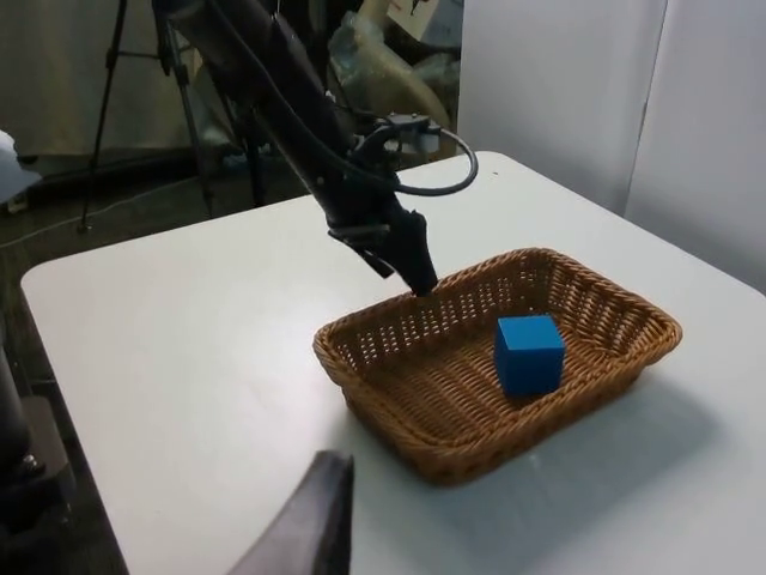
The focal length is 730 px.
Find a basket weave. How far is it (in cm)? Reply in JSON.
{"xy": [411, 362], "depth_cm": 69.7}
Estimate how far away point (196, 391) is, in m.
0.681
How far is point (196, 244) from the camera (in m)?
0.899
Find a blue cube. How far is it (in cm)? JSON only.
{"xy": [528, 342], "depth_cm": 63.8}
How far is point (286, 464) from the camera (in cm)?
60.7
